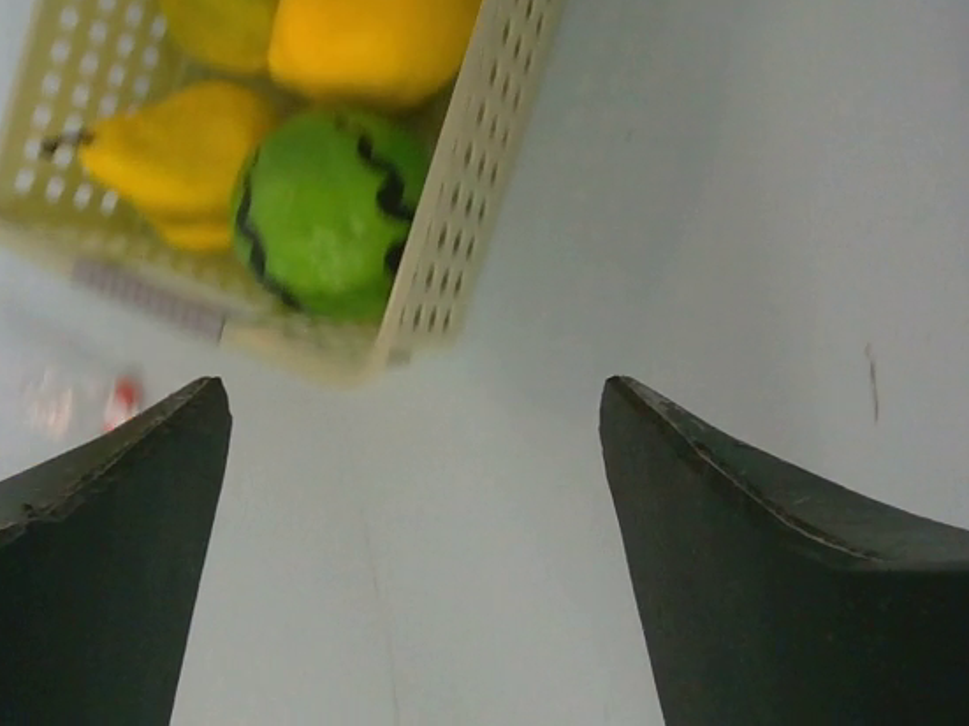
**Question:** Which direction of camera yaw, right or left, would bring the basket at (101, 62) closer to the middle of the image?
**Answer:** left

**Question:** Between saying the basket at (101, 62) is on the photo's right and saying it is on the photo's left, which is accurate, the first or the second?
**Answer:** the second

